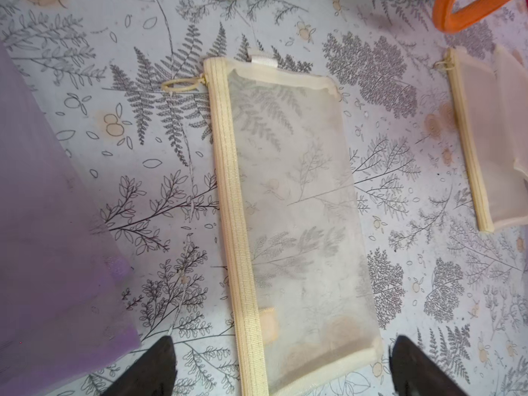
Prompt: How far vertically does the orange handle at pixel (450, 22) sit from the gripper's forward line, in the gripper's own frame? (in cm)
Response: up 11.8

Prompt: Tell me whether the cream pouch at pixel (305, 314) is left or right of the end effector.
Response: right

Prompt: How far is the orange handle at pixel (450, 22) displaced sideways from the gripper fingers? (in cm)
Response: right 13.5

Prompt: How far does the camera sit from the cream pouch at pixel (305, 314)? (in cm)
Response: 18.8

Prompt: Robot self-check: advance 42 centimeters in gripper direction; still short of the orange handle at pixel (450, 22)? Reply YES or NO.
Response: NO

